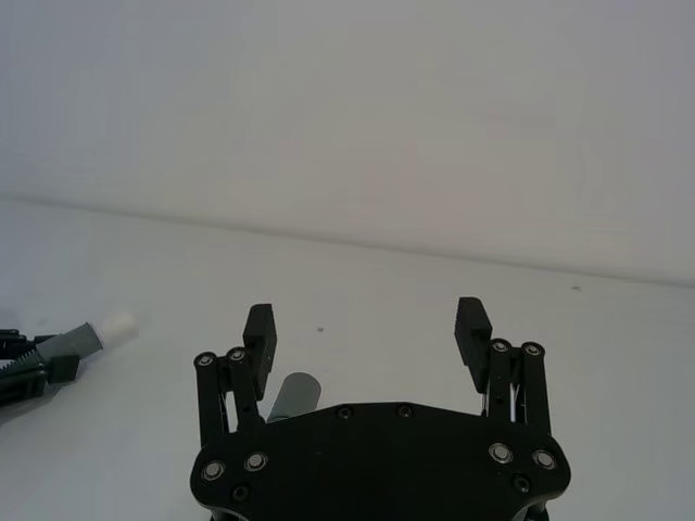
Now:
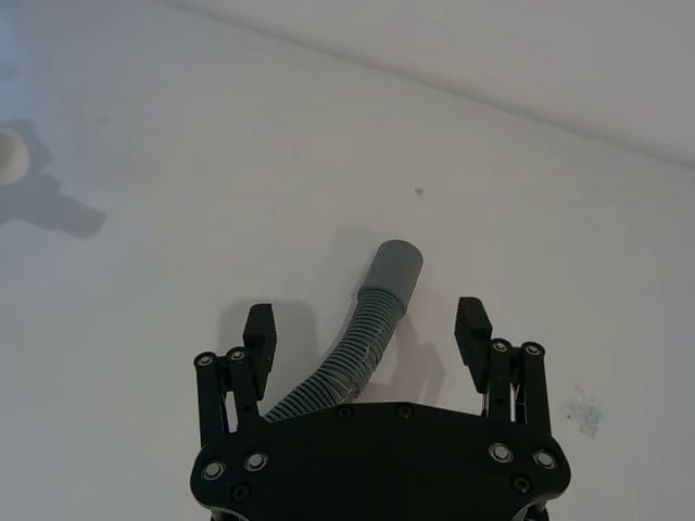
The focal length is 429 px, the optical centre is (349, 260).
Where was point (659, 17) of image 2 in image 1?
[459, 181]
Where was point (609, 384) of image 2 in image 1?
hidden
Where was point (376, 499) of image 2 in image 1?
on the gripper
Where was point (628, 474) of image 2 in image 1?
out of view
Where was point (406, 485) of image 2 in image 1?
on the gripper
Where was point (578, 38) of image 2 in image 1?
[413, 199]
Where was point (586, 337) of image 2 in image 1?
hidden
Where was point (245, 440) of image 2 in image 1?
on the gripper
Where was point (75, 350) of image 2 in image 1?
out of view
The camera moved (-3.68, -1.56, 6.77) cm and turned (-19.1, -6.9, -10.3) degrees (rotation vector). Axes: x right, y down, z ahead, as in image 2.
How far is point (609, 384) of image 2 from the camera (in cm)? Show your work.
Match in image 1: hidden, so can't triangulate
Depth ~ 22.6 cm
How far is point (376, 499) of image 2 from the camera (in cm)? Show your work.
Match in image 1: it moves with the camera, so can't triangulate
Depth ~ 9.2 cm
